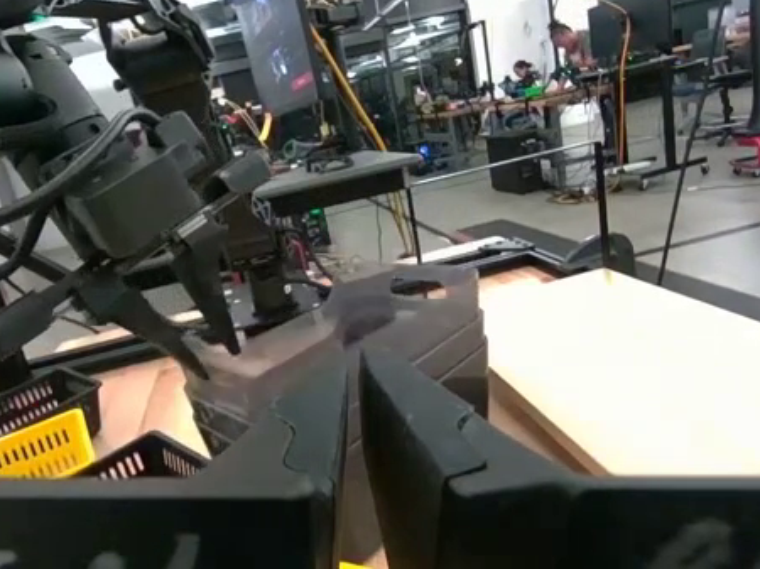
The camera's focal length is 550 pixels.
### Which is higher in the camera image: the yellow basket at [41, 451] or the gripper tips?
the gripper tips

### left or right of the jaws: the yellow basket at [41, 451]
left

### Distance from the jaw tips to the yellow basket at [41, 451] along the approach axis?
approximately 26 centimetres

